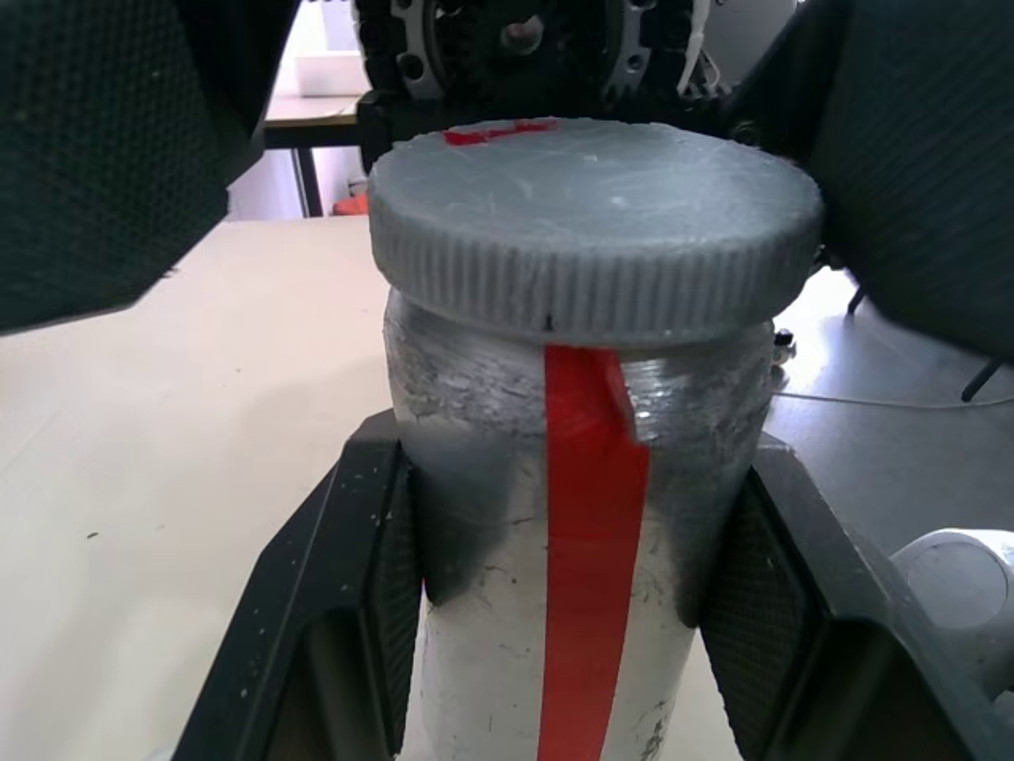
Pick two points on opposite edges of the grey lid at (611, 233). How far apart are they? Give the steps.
True size ≈ 4.4 cm
Endpoints: (370, 218), (816, 246)
Apparent size = √((816 - 370)² + (246 - 218)²) = 447 px
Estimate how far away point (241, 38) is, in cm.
7.3
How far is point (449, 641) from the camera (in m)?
0.084
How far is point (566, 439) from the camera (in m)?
0.060
